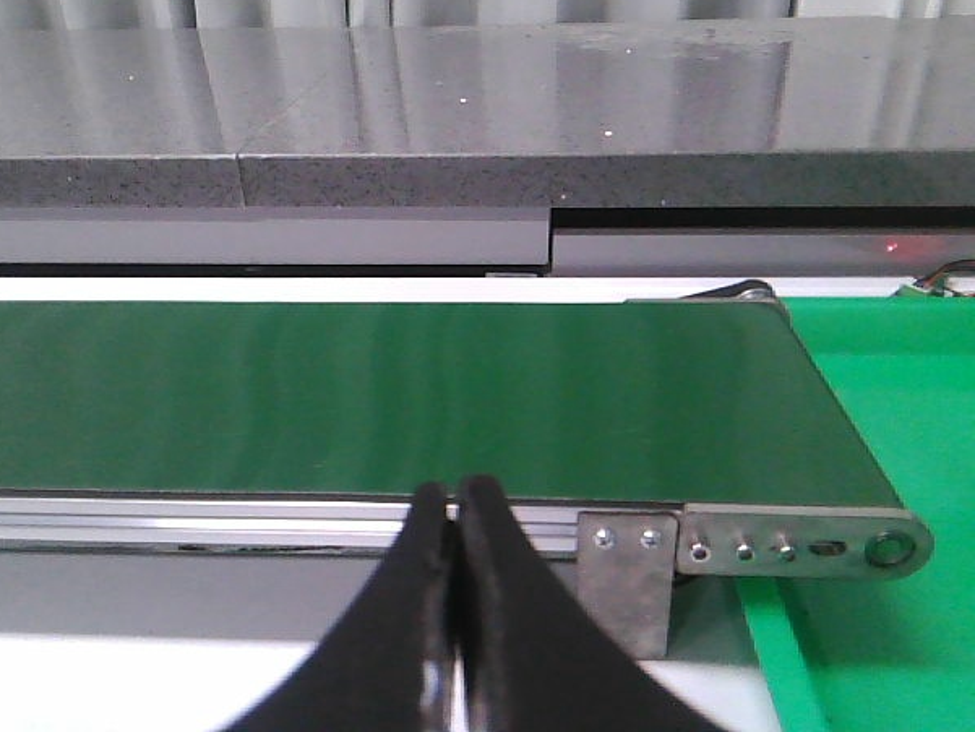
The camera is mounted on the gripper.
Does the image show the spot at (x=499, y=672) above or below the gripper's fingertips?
below
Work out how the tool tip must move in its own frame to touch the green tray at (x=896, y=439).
right by 22.4 centimeters; down by 13.0 centimeters; forward by 27.1 centimeters
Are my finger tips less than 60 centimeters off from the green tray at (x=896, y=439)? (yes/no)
yes
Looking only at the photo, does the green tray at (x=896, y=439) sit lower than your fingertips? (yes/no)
no
